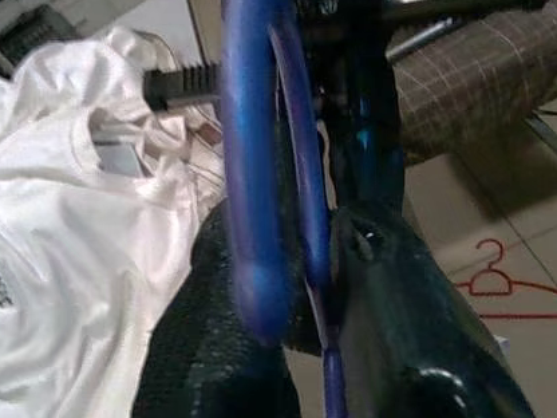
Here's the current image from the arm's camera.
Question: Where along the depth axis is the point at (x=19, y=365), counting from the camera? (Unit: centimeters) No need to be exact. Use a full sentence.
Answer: In camera coordinates, the point at (x=19, y=365) has a depth of 36 centimeters.

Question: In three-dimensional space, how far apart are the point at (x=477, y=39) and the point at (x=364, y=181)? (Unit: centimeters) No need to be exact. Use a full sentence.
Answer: The real-world distance between the point at (x=477, y=39) and the point at (x=364, y=181) is approximately 87 centimeters.

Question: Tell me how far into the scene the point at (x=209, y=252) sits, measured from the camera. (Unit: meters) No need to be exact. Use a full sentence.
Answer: From where the picture was taken, the point at (x=209, y=252) is about 0.08 meters away.

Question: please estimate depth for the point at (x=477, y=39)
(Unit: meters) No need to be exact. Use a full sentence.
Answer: The point at (x=477, y=39) has a depth from the camera of 0.91 meters.

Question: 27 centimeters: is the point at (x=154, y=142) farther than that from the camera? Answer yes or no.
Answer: Yes

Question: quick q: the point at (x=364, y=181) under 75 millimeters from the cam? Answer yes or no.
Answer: No

